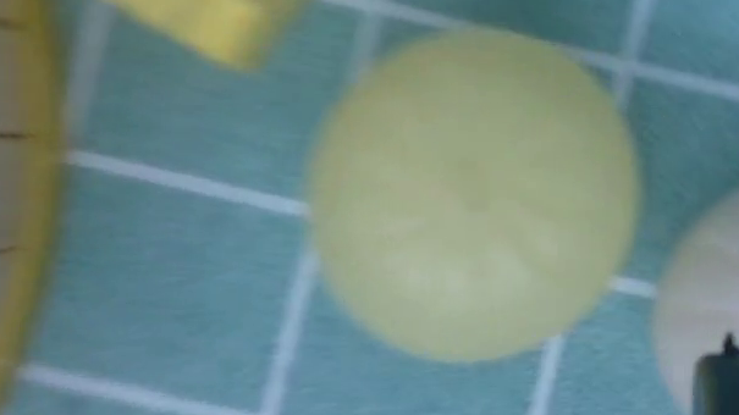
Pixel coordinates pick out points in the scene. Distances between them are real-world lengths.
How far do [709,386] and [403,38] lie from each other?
0.368 ft

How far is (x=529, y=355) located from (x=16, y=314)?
88 millimetres

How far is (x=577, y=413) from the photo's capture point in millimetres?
200

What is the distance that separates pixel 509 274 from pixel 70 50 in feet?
0.31

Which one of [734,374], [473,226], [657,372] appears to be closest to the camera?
[734,374]

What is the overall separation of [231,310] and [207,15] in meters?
0.06

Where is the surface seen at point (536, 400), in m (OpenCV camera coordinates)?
(0.030, 0.035, 0.201)

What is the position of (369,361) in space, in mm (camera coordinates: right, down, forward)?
(0, 28, 204)

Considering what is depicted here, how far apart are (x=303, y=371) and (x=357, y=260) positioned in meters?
0.04

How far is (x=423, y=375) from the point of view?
203mm

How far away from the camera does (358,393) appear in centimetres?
20.4

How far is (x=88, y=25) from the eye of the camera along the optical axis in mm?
207

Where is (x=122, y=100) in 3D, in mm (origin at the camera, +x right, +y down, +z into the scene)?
(-44, -19, 207)

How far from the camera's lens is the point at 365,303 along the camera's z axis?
0.581 ft

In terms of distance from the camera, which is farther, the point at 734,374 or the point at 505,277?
the point at 505,277

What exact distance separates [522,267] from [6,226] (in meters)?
0.08

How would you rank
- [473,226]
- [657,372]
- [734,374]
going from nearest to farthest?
[734,374] → [473,226] → [657,372]

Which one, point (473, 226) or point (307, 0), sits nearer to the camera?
point (473, 226)

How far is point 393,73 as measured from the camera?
0.17 m

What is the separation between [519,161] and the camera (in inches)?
6.46

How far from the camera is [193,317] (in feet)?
0.68

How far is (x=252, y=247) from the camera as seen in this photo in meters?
0.20

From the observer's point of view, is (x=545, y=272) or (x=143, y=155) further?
(x=143, y=155)
